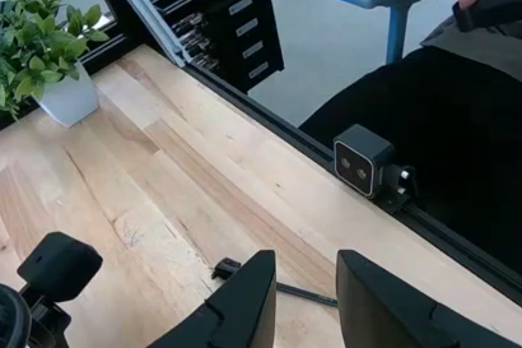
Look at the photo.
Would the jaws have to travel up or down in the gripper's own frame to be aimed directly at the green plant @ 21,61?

The gripper should go up.

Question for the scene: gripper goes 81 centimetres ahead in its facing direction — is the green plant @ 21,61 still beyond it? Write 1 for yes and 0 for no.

0

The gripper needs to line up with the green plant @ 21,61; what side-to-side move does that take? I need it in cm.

Just about 27.1 centimetres to the left.

